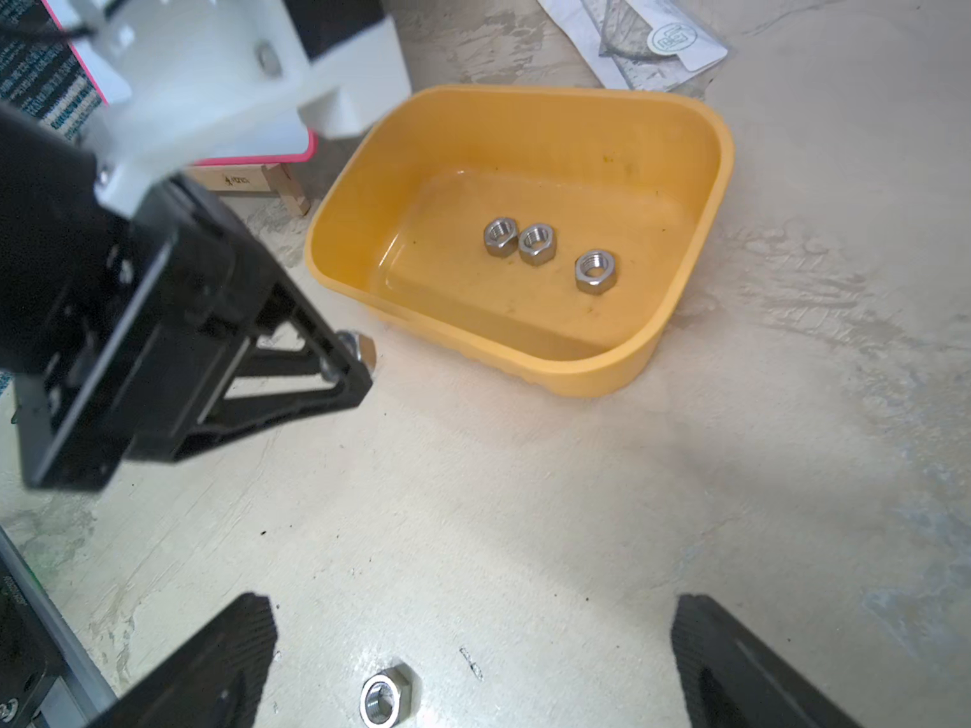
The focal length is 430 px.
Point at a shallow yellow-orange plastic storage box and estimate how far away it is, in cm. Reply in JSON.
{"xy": [609, 165], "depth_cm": 28.7}
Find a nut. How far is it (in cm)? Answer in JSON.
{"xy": [537, 242], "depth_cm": 30.7}
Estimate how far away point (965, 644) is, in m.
0.167
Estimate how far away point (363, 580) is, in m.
0.263
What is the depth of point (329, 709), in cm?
24.1
